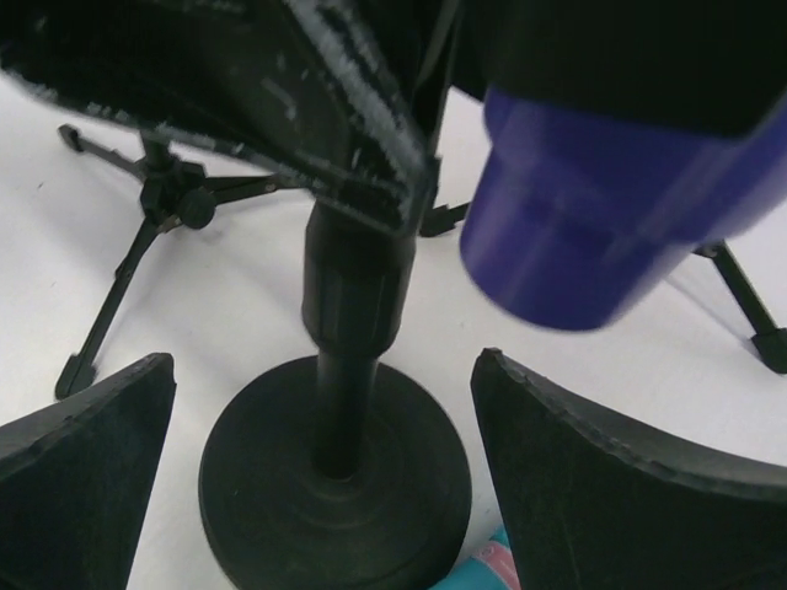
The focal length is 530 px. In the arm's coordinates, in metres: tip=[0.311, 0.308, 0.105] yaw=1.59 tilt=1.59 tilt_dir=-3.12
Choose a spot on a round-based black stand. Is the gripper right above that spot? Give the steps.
Round-based black stand: pixel (308, 529)
Where the gripper would land: (324, 392)
Offset right in the picture ≈ -0.006 m
Offset up in the picture ≈ -0.021 m
Picture right, in the arm's axes = (cos(yaw), sin(yaw)) = (cos(1.59), sin(1.59)) = (-0.019, 1.000)
Picture up, in the arm's axes = (-sin(yaw), cos(yaw)) = (-1.000, -0.019)
Move = offset right * picture right + offset up * picture up = -0.006 * (-0.019, 1.000) + (-0.021) * (-1.000, -0.019) = (0.021, -0.006) m
Goal = tip + move = (0.311, 0.308) + (0.021, -0.006) = (0.332, 0.302) m
Distance to move = sqrt(0.021^2 + (-0.006)^2) = 0.022 m
Lined up (within 0.02 m)? 0.022 >= 0.02, so no
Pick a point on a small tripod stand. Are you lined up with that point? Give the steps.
Small tripod stand: pixel (181, 196)
Where the gripper would land: (324, 392)
Offset right in the picture ≈ -0.076 m
Offset up in the picture ≈ 0.139 m
Picture right, in the arm's axes = (cos(yaw), sin(yaw)) = (cos(1.59), sin(1.59)) = (-0.019, 1.000)
Picture up, in the arm's axes = (-sin(yaw), cos(yaw)) = (-1.000, -0.019)
Move = offset right * picture right + offset up * picture up = -0.076 * (-0.019, 1.000) + 0.139 * (-1.000, -0.019) = (-0.138, -0.079) m
Goal = tip + move = (0.311, 0.308) + (-0.138, -0.079) = (0.173, 0.229) m
Distance to move = sqrt((-0.138)^2 + (-0.079)^2) = 0.159 m
Lined up (within 0.02 m)? 0.159 >= 0.02, so no
